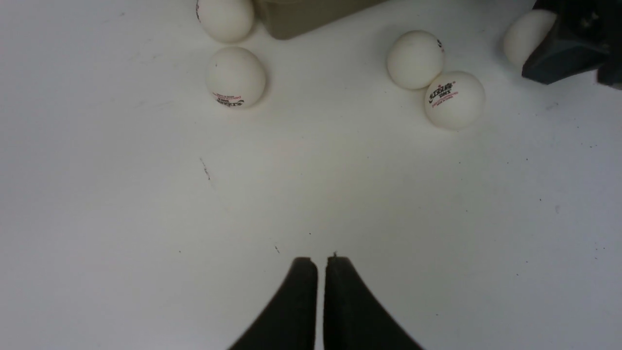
### How far is point column 292, row 216 from me, looking through this camera, in metres? Round it. Tell me briefly.
0.29 m from the camera.

### How far is point column 64, row 291 from me, looking through this camera, in metres? Round it. Tell me briefly.
0.26 m from the camera.

### How far is point column 149, row 198 from me, looking through this camera, in metres? Round it. Tell me briefly.
0.29 m from the camera.

### How far is point column 509, row 321 from me, looking through this camera, in metres? Round it. Tell me briefly.
0.29 m from the camera.

### How far is point column 420, row 195 from me, looking through this camera, in metres? Round it. Tell me briefly.
0.31 m from the camera.

